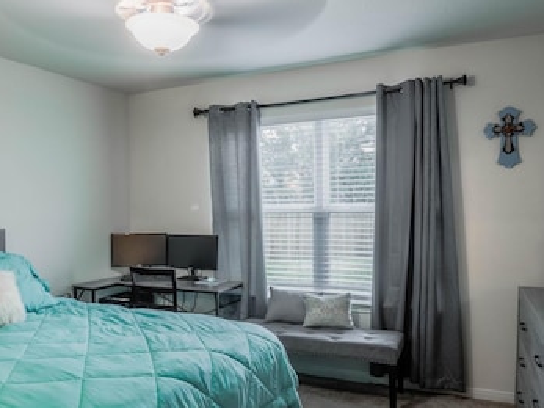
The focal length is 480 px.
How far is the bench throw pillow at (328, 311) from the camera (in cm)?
368.0
